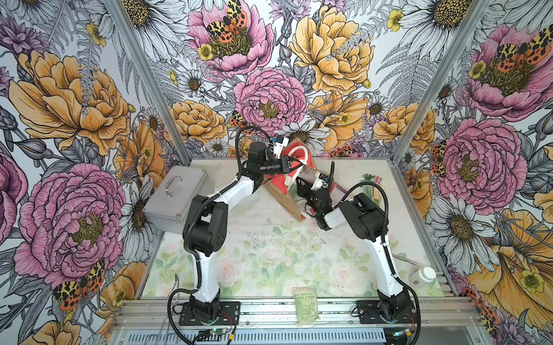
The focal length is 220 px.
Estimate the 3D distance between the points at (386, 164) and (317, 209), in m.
0.588
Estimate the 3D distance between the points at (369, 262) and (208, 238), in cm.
65.3
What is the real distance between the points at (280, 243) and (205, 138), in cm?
68.0
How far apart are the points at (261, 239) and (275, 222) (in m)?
0.100
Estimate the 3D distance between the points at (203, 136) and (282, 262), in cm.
75.5
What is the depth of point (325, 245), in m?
0.917
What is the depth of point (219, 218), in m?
0.534
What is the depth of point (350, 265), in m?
0.863
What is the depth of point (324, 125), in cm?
111.1
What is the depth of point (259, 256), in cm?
88.4
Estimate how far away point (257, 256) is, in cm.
88.6
